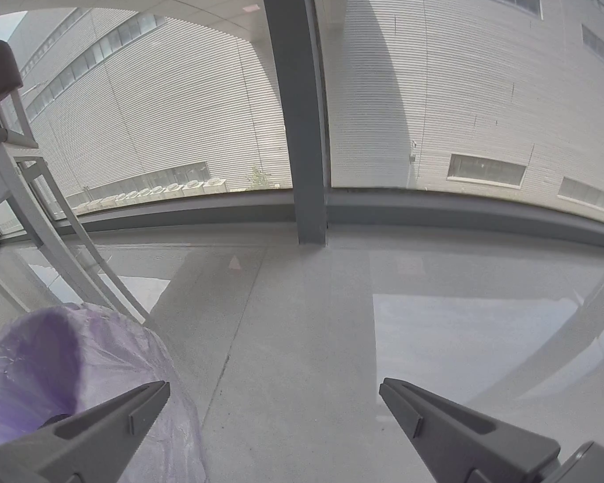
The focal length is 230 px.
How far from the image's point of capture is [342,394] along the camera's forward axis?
272 millimetres

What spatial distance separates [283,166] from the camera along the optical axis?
602 mm

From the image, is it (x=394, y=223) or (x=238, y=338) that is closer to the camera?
(x=238, y=338)

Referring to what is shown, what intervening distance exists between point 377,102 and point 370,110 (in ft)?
0.080

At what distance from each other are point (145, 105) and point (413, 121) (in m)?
0.696

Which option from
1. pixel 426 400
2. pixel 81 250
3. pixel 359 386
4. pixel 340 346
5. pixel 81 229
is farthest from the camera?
pixel 81 250

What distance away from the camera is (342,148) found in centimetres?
54.5

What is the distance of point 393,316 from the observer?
36.5 centimetres

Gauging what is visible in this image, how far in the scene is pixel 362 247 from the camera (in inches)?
20.22

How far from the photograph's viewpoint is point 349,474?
0.618 ft

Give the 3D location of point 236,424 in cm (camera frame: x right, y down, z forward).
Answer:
(-8.4, 25.0, 24.5)

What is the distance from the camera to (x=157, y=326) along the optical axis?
37.4 centimetres

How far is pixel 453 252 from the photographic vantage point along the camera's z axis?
0.475 m

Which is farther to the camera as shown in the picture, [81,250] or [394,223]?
[81,250]

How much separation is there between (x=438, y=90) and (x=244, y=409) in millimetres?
702

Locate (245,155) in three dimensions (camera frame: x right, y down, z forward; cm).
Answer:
(-14.7, -23.5, 59.3)

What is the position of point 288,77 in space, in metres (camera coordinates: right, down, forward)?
(-0.014, -0.271, 0.339)

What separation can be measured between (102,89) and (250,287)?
2.465ft

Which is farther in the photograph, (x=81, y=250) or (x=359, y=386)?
(x=81, y=250)

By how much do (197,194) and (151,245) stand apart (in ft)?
0.713

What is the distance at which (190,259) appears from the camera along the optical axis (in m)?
0.538

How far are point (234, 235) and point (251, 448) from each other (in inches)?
19.53

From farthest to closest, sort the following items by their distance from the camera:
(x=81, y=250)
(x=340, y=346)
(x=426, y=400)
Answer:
(x=81, y=250) → (x=340, y=346) → (x=426, y=400)
